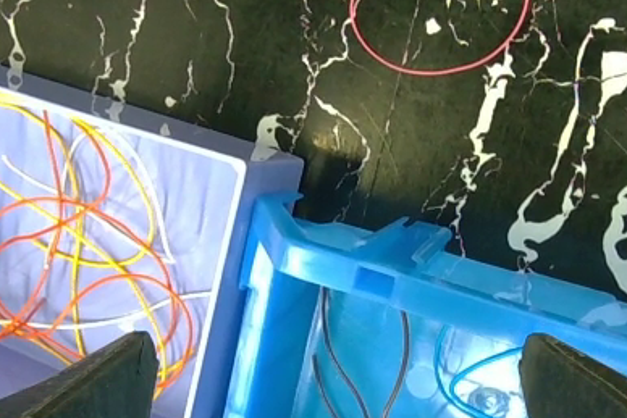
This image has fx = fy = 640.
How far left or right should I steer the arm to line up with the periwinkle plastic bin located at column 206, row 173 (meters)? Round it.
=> Centering the tool tip on the periwinkle plastic bin located at column 206, row 173 calls for a sideways translation of 0.07 m to the left.
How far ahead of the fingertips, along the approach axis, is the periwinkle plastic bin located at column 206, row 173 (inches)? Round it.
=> In the pointing direction, the distance still to close between the jaws and the periwinkle plastic bin located at column 206, row 173 is 6 in.
